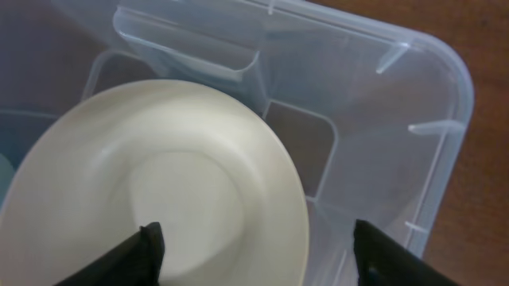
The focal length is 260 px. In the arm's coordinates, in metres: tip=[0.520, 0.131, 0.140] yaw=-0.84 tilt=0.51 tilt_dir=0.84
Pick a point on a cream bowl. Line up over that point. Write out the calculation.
Cream bowl: pixel (160, 191)
Where the gripper would land: (260, 199)
Offset right in the image ≈ -0.085 m
Offset up in the image ≈ 0.002 m
Image right, in the arm's axes = (cos(yaw), sin(yaw)) = (cos(-0.84), sin(-0.84)) = (0.667, -0.745)
Image up, in the arm's axes = (-sin(yaw), cos(yaw)) = (0.745, 0.667)
Move = offset right · image right + offset up · image up = -0.085 · (0.667, -0.745) + 0.002 · (0.745, 0.667) = (-0.055, 0.065) m
Goal = tip + move = (0.520, 0.131) + (-0.055, 0.065) = (0.465, 0.196) m
Distance to move = √((-0.055)² + 0.065²) = 0.085 m
Lined up before moving (within 0.02 m)? 0.085 ≥ 0.02, so no
